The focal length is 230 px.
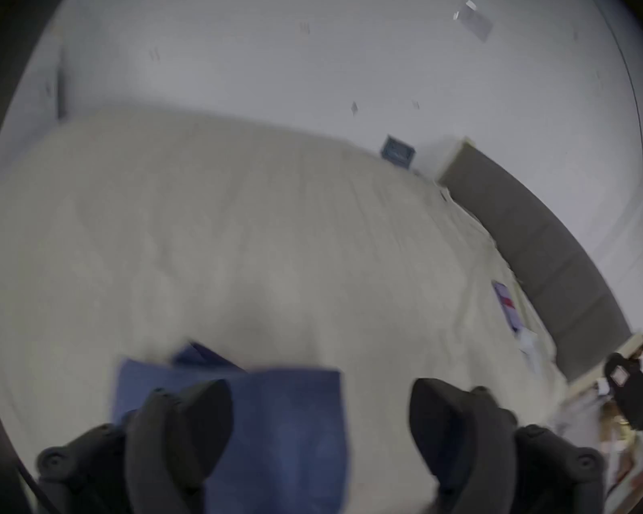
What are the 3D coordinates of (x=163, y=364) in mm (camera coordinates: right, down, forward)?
(-173, 113, 191)

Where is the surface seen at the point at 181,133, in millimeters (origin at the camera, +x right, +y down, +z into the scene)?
(-429, -396, 561)

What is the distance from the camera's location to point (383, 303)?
373 millimetres

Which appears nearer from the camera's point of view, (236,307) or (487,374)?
(236,307)

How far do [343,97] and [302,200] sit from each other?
0.733 meters

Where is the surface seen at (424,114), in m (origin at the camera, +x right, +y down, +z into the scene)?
(0.514, -0.734, 0.942)

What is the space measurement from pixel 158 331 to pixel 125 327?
0.045 metres

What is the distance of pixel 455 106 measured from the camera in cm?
89.4

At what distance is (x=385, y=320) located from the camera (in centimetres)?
34.9

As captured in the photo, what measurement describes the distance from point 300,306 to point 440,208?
2.591ft

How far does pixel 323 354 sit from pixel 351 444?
0.398 feet

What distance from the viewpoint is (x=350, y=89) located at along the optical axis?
0.854 metres

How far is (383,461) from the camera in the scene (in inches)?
7.55

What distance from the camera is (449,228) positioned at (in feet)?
2.411

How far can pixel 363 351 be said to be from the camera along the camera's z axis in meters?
0.297

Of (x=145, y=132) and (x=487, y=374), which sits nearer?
(x=487, y=374)

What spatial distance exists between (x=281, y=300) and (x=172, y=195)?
288 millimetres

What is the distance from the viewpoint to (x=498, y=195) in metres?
0.754

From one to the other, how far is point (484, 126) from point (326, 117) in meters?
0.913

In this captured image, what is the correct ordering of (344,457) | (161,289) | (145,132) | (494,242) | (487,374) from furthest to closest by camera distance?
(494,242) > (145,132) > (487,374) > (161,289) > (344,457)

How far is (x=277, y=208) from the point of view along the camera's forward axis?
17.36 inches

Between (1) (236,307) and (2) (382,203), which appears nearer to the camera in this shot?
(1) (236,307)

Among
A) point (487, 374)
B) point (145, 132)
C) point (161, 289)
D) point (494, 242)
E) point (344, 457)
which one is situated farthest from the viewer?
point (494, 242)
